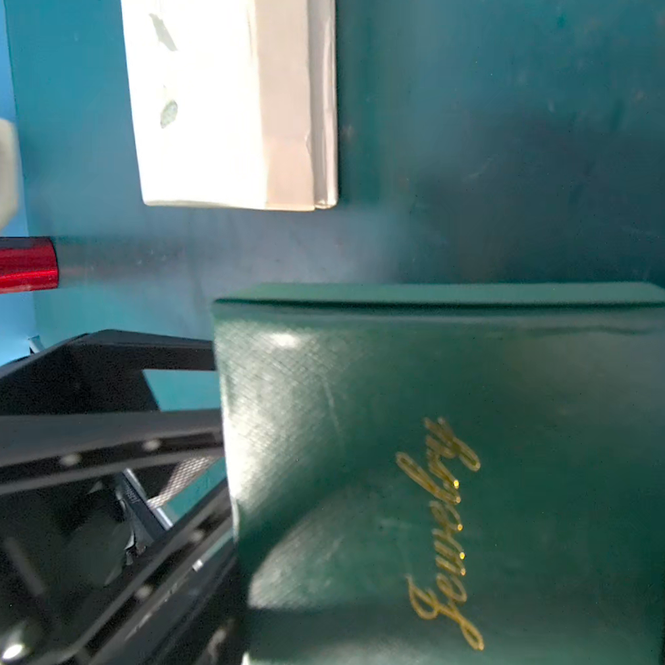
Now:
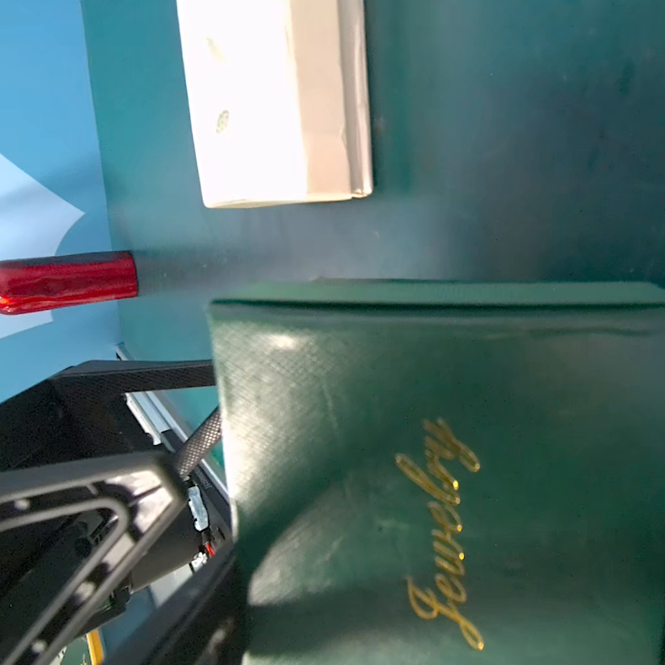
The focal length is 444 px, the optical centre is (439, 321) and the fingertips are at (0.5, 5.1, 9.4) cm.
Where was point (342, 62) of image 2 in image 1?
[309, 63]
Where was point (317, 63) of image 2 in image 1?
[282, 62]
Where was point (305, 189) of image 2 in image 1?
[263, 198]
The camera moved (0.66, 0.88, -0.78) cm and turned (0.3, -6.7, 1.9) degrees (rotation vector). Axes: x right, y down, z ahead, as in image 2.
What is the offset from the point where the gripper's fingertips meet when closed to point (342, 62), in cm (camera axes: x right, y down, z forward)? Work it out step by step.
In image 1: (309, 63)
Lens distortion: small, but non-square pixels can throw off triangulation
Depth ≈ 16.0 cm
Right of the camera ≈ -3.5 cm
Down from the camera ≈ -8.7 cm
From the fingertips = (right, down, depth) − fingertips = (-3.5, -8.7, 16.0) − (0.5, 5.1, 9.4) = (-4.0, -13.8, 6.6) cm
Is that point where the fingertips would close? no
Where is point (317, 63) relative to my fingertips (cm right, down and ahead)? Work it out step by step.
In image 1: (282, 62)
Lens distortion: small, but non-square pixels can throw off triangulation
Depth ≈ 15.2 cm
Right of the camera ≈ -4.2 cm
Down from the camera ≈ -8.2 cm
From the fingertips = (right, down, depth) − fingertips = (-4.2, -8.2, 15.2) − (0.5, 5.1, 9.4) = (-4.7, -13.3, 5.8) cm
Is that point where the fingertips would close? no
